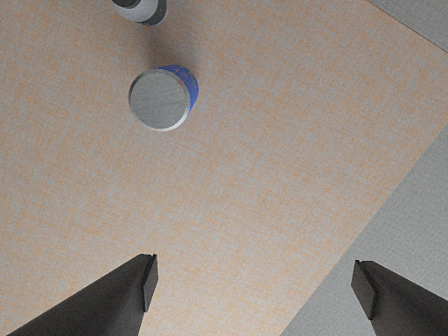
What's the range from the camera to the can seen at [162, 97], in cm?

32.8 cm

Which is closest to the camera between the point at [254, 7] and the point at [381, 151]?

the point at [254, 7]

Which one is closer to the lens, the point at [251, 213] or the point at [373, 12], in this image?

the point at [373, 12]

The point at [227, 320] and the can seen at [162, 97]: distance, in cm?

45.4 cm

How much farther away does the point at [227, 320] sit than the point at [359, 140], in cm?

12.3 cm

In this picture, how far from the camera is the point at [167, 263], in cm?

54.8 cm

